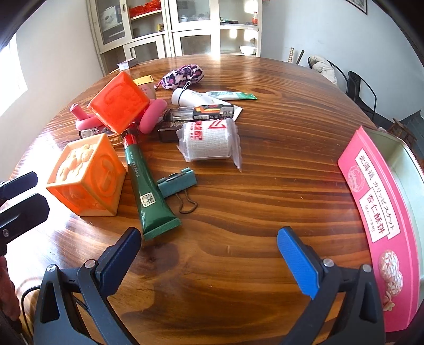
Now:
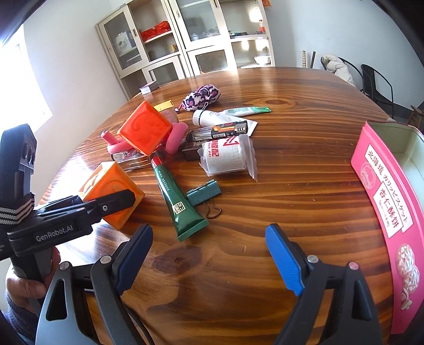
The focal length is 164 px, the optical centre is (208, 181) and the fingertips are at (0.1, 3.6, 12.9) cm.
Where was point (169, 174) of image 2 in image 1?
[141, 156]
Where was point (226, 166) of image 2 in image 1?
[209, 152]
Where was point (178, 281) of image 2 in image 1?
[153, 284]
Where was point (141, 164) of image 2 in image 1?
[111, 144]
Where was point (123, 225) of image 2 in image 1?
[87, 215]
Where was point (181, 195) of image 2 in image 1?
[151, 185]
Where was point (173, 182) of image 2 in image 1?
[144, 167]
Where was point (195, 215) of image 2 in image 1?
[165, 211]
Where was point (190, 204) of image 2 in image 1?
[161, 196]
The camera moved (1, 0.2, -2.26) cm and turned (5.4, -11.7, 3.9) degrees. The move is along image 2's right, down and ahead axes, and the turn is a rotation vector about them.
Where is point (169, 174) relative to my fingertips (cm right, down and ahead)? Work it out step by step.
In image 1: (141, 156)
Lens distortion: small
With the camera's turn undone = (141, 156) rotated by (-5.4, 11.7, -3.9) degrees = (177, 176)
Parallax in x = 177 − 169 = 8 px, too small to triangulate
Estimated depth ≈ 18.3 cm
Right of the camera = (x − centre x) × depth / focal length = (169 − 208) × 18.3 / 164 = -4.4 cm
Down from the camera = (y − centre y) × depth / focal length = (174 − 181) × 18.3 / 164 = -0.8 cm
From the fingertips = (right, down, depth) − fingertips = (-4.4, -0.8, 18.3) − (0.1, 3.6, 12.9) = (-4.5, -4.4, 5.4) cm
Would the fingertips close on that exact spot? no
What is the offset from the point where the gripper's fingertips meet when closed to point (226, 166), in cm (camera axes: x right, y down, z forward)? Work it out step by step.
In image 1: (209, 152)
Lens distortion: small
With the camera's turn undone = (209, 152) rotated by (-5.4, 11.7, -3.9) degrees = (241, 166)
Parallax in x = 241 − 226 = 15 px
Pixels from centre = 241 − 208 = 33 px
Depth = (focal length × move right − pixels from centre × move ahead) / parallax = (164 × 1 − 33 × (-2.26)) / 15 = (164 − (-74.58)) / 15 = 238.58 / 15 = 15.9 cm
Right of the camera = (x − centre x) × depth / focal length = (226 − 208) × 15.9 / 164 = 1.7 cm
Down from the camera = (y − centre y) × depth / focal length = (166 − 181) × 15.9 / 164 = -1.5 cm
From the fingertips = (right, down, depth) − fingertips = (1.7, -1.5, 15.9) − (0.1, 3.6, 12.9) = (1.6, -5.1, 3.0) cm
Would the fingertips close on that exact spot? no
